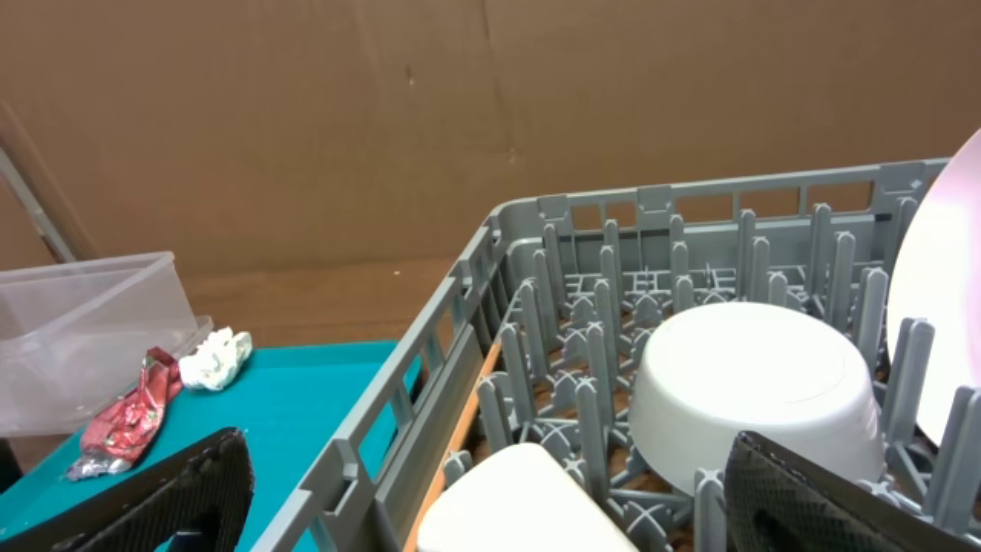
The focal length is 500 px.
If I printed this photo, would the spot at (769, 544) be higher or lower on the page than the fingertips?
lower
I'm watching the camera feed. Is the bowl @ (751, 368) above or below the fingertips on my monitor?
above
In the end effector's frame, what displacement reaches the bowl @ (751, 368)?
right: 12.1 cm / down: 6.3 cm / forward: 11.7 cm
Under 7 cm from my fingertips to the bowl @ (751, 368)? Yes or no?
no
